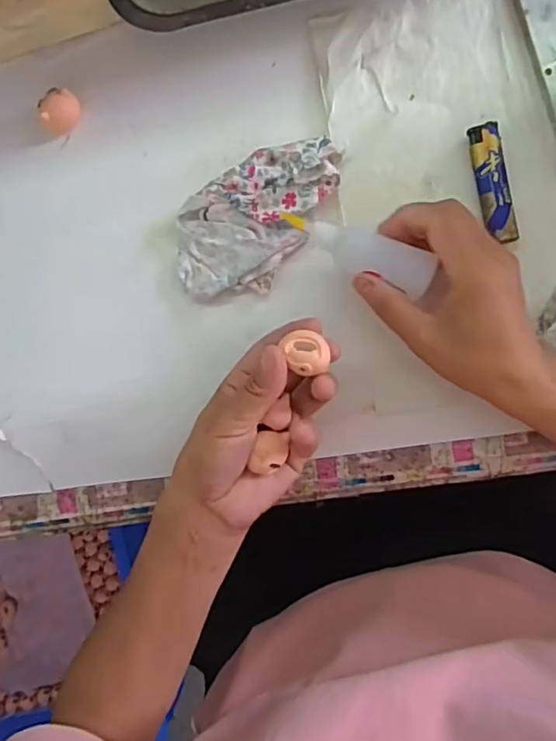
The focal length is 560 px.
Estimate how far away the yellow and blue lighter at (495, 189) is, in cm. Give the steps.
Endpoints: (481, 124), (503, 243)
Real size ≈ 8.3 cm
Size in pixels = √((503 − 481)² + (243 − 124)²) = 121 px
Distance from the camera = focal length × real size / size in pixels = 560 × 8.3 / 121 = 38.4 cm
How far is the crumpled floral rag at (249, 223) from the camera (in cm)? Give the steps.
Endpoints: (322, 136), (198, 302)
Real size ≈ 14.7 cm
Size in pixels = √((322 − 198)² + (302 − 136)²) = 207 px
Distance from the camera = focal length × real size / size in pixels = 560 × 14.7 / 207 = 39.8 cm
